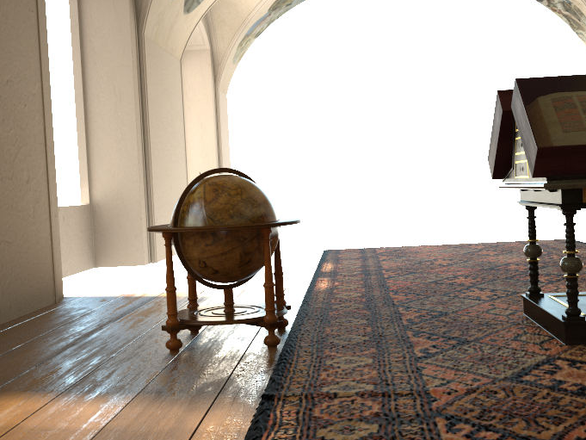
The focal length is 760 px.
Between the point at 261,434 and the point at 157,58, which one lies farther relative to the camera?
the point at 157,58

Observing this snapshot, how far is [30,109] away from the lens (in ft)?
28.9

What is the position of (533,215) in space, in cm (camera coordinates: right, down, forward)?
(208, -4, 659)

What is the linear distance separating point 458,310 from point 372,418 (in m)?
3.35

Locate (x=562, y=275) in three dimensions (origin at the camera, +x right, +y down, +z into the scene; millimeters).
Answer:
(3220, 669, 9113)

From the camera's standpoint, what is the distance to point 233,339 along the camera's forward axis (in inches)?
252

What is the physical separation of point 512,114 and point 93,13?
944cm

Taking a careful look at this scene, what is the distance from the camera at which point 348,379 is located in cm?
481

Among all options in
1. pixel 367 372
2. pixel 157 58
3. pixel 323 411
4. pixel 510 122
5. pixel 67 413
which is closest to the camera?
pixel 323 411

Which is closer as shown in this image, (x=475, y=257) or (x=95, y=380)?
(x=95, y=380)

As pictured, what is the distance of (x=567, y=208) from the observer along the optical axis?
17.6ft

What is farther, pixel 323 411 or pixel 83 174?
pixel 83 174

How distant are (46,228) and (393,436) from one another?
650 cm

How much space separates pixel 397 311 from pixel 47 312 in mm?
3979

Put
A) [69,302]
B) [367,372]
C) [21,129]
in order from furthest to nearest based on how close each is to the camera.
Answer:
[69,302], [21,129], [367,372]

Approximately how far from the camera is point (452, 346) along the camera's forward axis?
5.58 meters

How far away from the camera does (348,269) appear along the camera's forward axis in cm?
1110

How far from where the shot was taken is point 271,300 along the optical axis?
597 centimetres

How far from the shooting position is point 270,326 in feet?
19.4

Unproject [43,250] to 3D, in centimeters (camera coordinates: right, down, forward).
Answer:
(-294, 37, 901)

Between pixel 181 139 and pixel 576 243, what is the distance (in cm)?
844

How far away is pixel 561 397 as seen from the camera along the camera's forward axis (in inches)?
164

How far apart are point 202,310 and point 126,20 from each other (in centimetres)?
839
